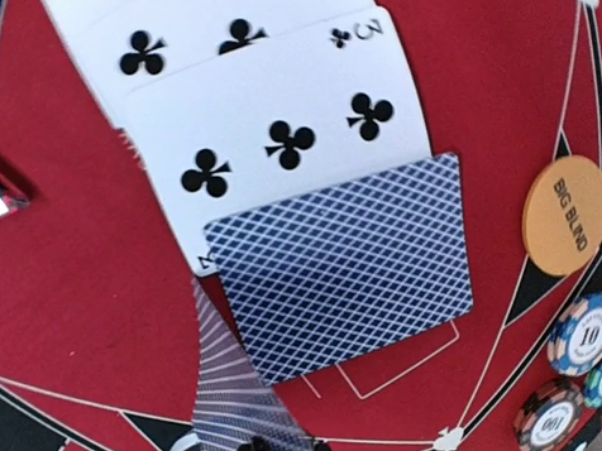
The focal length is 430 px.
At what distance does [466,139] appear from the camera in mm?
138

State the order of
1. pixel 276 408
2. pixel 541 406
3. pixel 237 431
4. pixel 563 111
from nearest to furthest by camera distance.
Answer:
pixel 276 408 → pixel 237 431 → pixel 563 111 → pixel 541 406

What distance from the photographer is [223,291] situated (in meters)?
0.137

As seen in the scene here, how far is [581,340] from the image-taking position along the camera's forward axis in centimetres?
15.9

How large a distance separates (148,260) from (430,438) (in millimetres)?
141

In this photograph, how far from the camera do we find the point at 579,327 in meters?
0.157

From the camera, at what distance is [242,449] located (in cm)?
7.6

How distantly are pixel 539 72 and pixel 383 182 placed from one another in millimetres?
77

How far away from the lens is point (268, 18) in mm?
116

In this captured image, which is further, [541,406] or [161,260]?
[541,406]

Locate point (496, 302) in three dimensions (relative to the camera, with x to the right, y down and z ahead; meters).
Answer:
(0.077, 0.030, 0.156)

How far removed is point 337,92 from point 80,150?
0.081 metres

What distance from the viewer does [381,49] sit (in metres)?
0.123

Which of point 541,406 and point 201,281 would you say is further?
point 541,406

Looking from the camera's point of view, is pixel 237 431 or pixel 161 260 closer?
pixel 237 431

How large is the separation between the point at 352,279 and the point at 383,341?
0.027m

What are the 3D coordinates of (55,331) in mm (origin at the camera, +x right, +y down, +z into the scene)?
(-87, 38, 131)

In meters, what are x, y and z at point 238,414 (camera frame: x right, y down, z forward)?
(-0.015, 0.045, 0.095)

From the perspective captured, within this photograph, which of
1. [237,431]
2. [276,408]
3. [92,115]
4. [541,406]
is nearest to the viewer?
[276,408]

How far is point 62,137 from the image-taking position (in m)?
0.117

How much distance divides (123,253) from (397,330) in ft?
0.320

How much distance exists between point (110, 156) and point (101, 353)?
2.73 inches

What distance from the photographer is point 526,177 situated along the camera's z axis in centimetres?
14.5
